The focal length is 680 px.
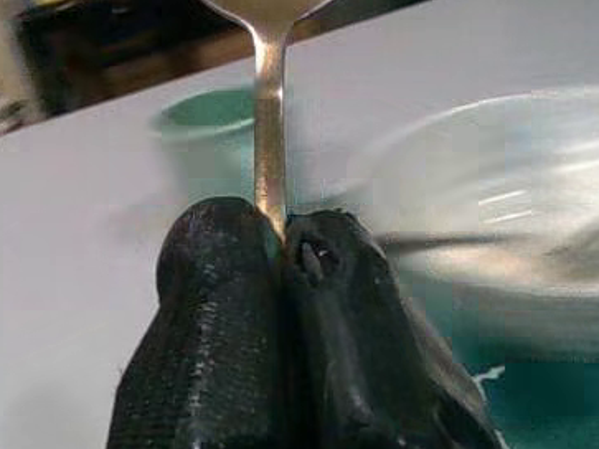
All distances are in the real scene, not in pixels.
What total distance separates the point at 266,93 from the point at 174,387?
0.07 meters

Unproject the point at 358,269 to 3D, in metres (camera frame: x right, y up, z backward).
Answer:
(0.006, -0.005, -0.075)

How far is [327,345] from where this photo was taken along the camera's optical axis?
2.63 inches

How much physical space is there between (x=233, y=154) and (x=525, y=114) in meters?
0.13

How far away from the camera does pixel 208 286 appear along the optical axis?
72 mm

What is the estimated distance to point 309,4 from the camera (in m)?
0.12

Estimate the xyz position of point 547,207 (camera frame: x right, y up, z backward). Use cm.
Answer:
(10.1, 0.8, -29.2)

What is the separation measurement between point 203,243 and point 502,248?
0.724ft

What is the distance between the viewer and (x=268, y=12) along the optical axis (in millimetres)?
125

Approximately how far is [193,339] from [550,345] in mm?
164

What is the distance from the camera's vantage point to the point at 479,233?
0.945 ft

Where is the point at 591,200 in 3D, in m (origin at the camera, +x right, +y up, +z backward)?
(0.116, 0.010, -0.286)

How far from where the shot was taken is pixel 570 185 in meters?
0.29

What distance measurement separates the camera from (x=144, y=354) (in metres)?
0.07

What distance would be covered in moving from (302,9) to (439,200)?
17.9 centimetres

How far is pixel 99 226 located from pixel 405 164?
22.6 cm

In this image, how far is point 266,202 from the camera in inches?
4.24

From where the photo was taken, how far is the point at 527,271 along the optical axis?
0.27 metres
